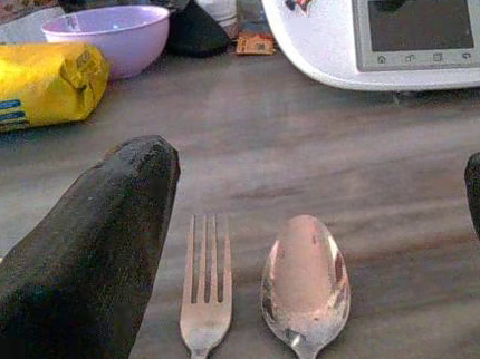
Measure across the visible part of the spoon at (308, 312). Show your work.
Physical span ≈ 3.8 cm
Edge pixels: (261, 312), (348, 312)
Apparent span = 348 - 261 = 87 px
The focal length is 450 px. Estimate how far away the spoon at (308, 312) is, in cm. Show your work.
Depth = focal length * physical span / apparent span = 450 * 3.8 / 87 = 19.7 cm
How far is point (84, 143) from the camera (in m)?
0.372
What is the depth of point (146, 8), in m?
0.555
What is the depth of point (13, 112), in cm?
35.2
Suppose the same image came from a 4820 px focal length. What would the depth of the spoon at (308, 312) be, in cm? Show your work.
Depth = focal length * physical span / apparent span = 4820 * 3.8 / 87 = 210.5 cm
